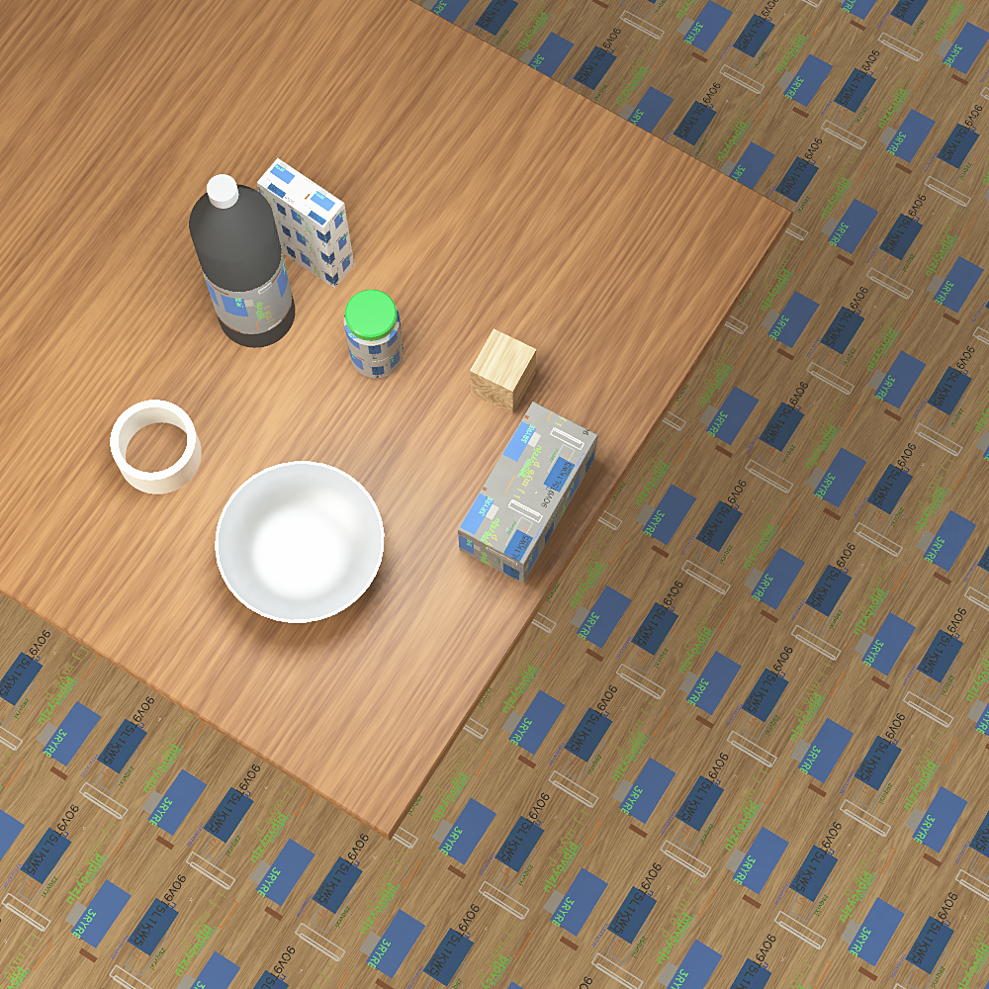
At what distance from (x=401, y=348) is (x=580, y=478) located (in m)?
0.25

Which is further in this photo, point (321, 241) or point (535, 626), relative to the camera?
point (535, 626)

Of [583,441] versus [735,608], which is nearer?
[583,441]

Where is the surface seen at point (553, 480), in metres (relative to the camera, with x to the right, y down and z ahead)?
(0.063, -0.015, 2.268)

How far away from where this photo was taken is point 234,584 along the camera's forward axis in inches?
89.57

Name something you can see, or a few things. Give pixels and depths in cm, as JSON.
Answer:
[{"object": "box", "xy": [309, 223], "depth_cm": 228.8}]

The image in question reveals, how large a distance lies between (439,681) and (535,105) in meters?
0.70

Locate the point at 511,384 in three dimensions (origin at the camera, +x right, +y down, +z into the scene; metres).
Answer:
(0.019, -0.120, 2.308)

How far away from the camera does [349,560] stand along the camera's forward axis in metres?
2.31

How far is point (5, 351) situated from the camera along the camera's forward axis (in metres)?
2.40

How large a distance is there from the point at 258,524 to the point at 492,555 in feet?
0.86

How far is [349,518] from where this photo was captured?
2.32m

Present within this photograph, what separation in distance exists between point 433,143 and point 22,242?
489 millimetres

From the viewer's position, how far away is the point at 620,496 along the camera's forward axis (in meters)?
3.06

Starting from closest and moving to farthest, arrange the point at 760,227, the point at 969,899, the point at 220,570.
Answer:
1. the point at 220,570
2. the point at 760,227
3. the point at 969,899

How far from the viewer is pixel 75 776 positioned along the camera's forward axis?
2.93m

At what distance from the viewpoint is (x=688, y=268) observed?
2.43 metres

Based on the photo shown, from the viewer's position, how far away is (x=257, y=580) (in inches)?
90.67
